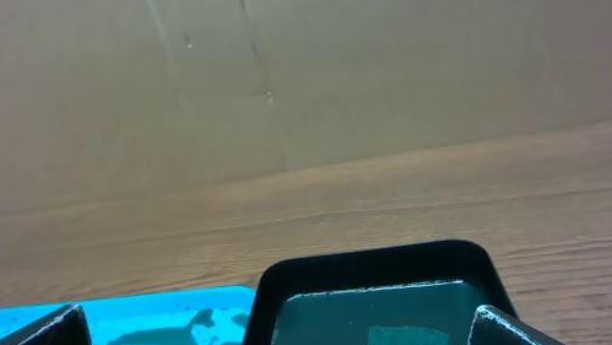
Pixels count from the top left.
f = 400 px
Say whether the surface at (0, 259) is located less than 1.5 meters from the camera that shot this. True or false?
true
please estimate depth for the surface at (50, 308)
0.432 meters
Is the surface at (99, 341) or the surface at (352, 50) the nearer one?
the surface at (99, 341)
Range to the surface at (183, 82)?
0.629 meters
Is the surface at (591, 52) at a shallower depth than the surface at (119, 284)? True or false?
false
